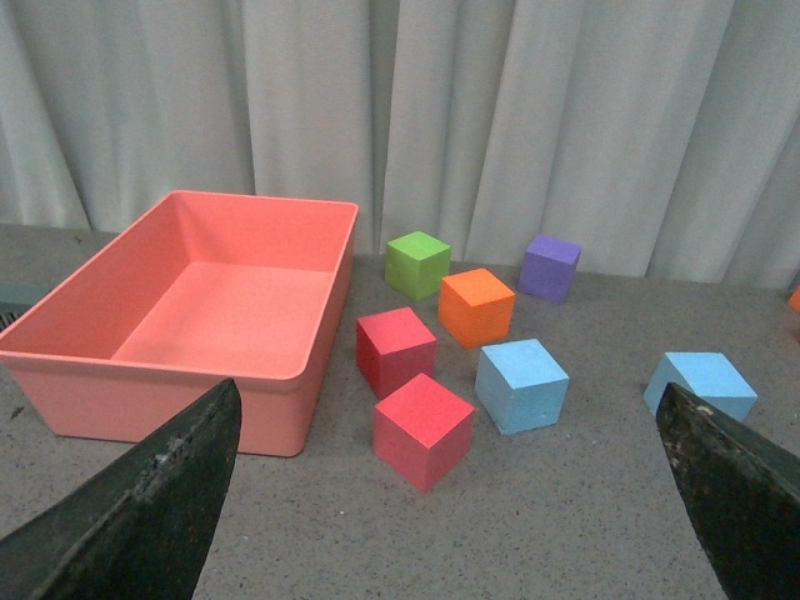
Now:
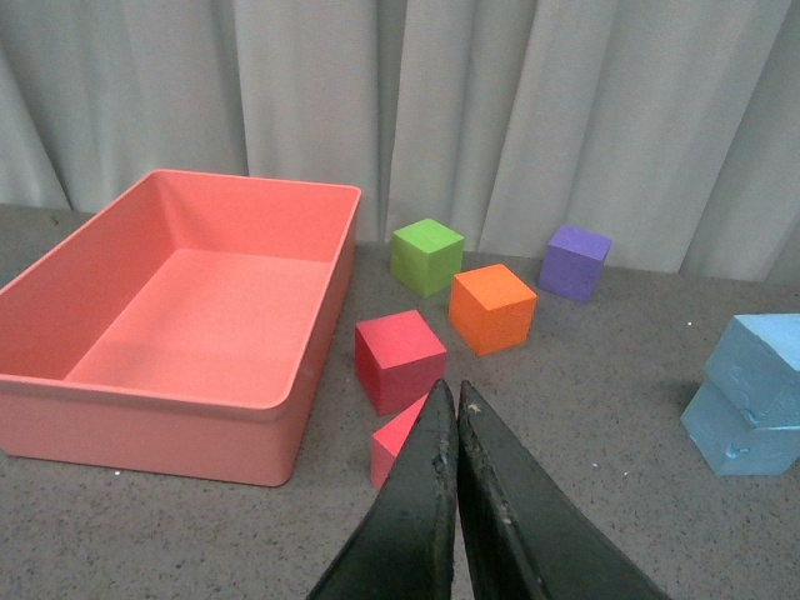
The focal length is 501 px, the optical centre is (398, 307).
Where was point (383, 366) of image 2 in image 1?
[381, 353]
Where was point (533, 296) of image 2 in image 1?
[512, 294]
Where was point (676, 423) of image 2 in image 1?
[639, 400]
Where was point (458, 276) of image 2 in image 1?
[445, 279]
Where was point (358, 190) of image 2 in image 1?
[355, 206]
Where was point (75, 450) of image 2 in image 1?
[117, 427]
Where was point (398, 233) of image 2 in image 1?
[391, 243]
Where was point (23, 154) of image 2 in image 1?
[49, 179]
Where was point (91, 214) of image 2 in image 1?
[113, 232]
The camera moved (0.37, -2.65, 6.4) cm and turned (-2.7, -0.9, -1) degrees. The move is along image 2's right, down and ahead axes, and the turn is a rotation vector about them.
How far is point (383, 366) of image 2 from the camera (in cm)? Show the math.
Same point in image 1: (381, 353)
Lens distortion: small
With the camera's turn undone = (381, 353) rotated by (2.7, 0.9, 1) degrees = (388, 329)
Parallax in y = 329 - 366 = -37 px
Pixels from centre = 329 - 307 = 22 px
Depth = (focal length * move down - pixels from centre * move ahead) / parallax = (501 * (-2.65) - 22 * 6.4) / (-37) = (-1327.65 - 140.8) / (-37) = -1468.45 / (-37) = 39.7 cm
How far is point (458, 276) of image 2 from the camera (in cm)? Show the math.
Same point in image 1: (445, 279)
Lens distortion: small
With the camera's turn undone = (445, 279) rotated by (2.7, 0.9, 1) degrees = (454, 256)
Parallax in y = 256 - 276 = -20 px
Pixels from centre = 256 - 307 = -51 px
Depth = (focal length * move down - pixels from centre * move ahead) / parallax = (501 * (-2.65) - (-51) * 6.4) / (-20) = (-1327.65 - (-326.4)) / (-20) = -1001.25 / (-20) = 50.1 cm
